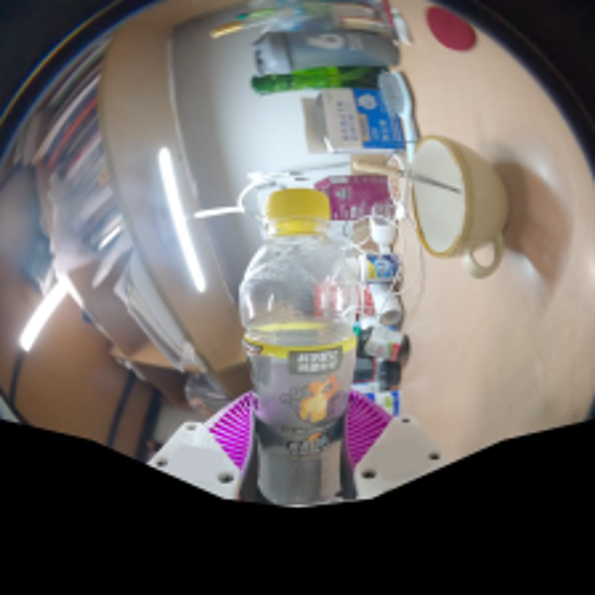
**Question:** Kindly provide the distance between the point at (452, 309) and the point at (415, 391).
A. 9.9 centimetres B. 5.1 centimetres C. 36.8 centimetres D. 19.1 centimetres
**Answer:** D. 19.1 centimetres

**Question:** Which has more distance from the camera: the point at (171, 314) or the point at (452, 309)?
A. the point at (171, 314) B. the point at (452, 309)
**Answer:** A. the point at (171, 314)

**Question:** Please report the distance between the lens and the point at (442, 407).
A. 35.4 centimetres B. 23.9 centimetres
**Answer:** B. 23.9 centimetres

**Question:** Checking: how far is the point at (415, 391) from my camera right now?
A. 16.6 centimetres B. 34.9 centimetres
**Answer:** B. 34.9 centimetres

